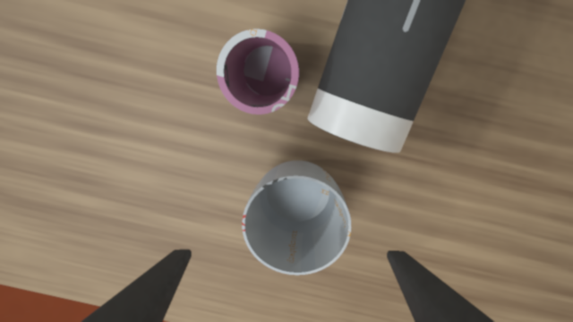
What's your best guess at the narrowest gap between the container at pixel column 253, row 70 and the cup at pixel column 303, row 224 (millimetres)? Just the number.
28
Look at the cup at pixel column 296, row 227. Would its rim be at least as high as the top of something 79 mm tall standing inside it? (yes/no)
No
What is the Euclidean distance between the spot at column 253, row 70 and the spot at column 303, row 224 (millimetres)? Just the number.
90
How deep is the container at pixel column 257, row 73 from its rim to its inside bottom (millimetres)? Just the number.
42
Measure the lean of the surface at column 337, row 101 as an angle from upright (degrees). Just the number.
51
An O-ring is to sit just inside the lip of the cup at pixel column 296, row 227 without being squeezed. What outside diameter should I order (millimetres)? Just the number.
47
